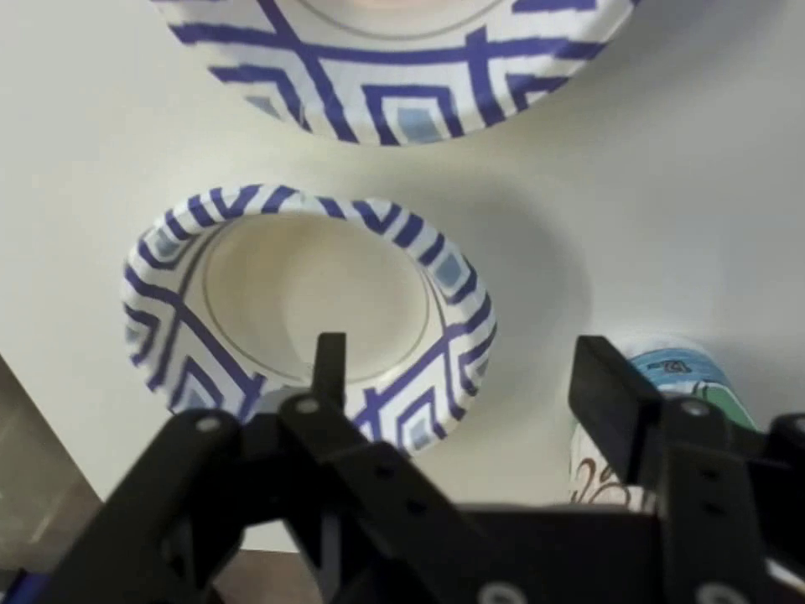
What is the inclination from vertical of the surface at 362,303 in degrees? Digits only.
89
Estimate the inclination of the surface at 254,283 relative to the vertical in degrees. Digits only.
67
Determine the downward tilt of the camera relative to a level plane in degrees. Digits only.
53
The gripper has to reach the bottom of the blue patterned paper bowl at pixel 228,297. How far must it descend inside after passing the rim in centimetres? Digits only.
4.9
